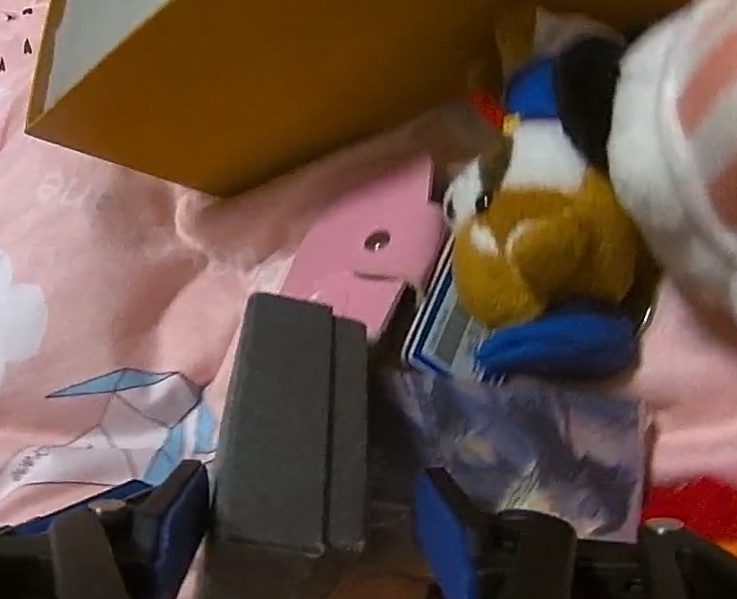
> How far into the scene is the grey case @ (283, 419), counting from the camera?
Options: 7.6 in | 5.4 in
5.4 in
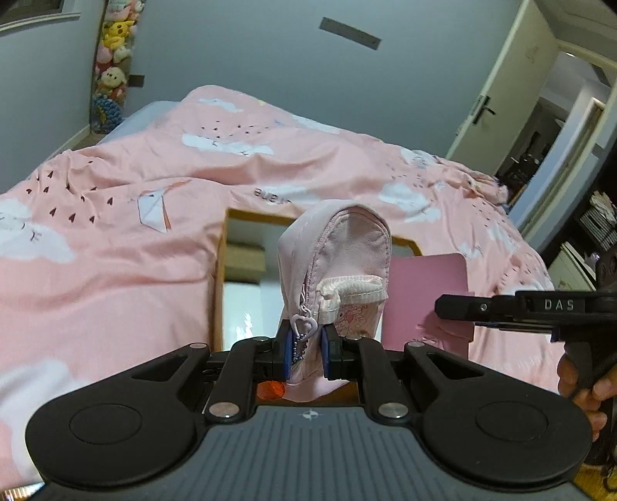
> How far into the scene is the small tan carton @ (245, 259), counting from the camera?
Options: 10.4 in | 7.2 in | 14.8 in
14.8 in
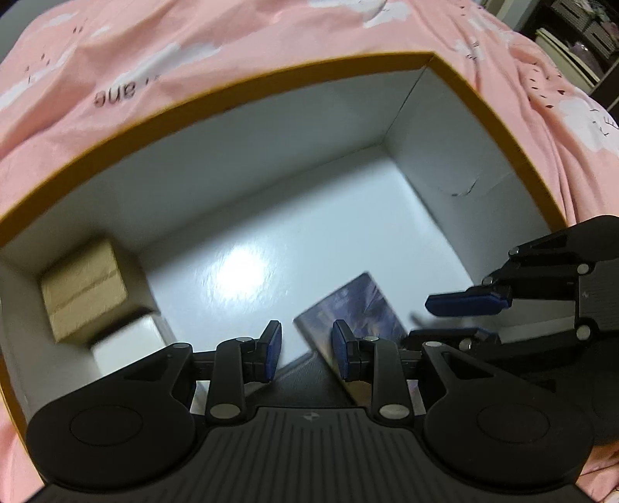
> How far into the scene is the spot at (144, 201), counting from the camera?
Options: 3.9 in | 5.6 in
5.6 in
